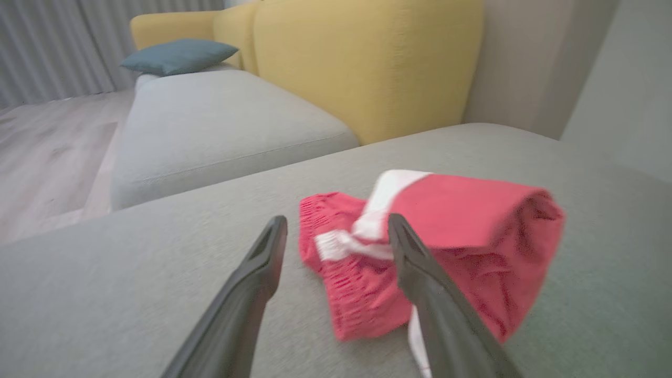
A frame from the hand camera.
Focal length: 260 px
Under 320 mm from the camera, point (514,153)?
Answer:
no
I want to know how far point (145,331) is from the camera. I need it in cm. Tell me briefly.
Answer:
The estimated depth of point (145,331) from the camera is 19 cm.
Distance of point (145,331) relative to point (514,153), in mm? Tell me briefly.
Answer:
The real-world distance between point (514,153) and point (145,331) is approximately 542 mm.
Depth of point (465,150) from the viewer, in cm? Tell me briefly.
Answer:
Point (465,150) lies at roughly 44 cm from the camera.
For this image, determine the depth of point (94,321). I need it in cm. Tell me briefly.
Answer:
Relative to the camera, point (94,321) sits at a depth of 19 cm.
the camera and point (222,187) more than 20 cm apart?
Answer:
yes
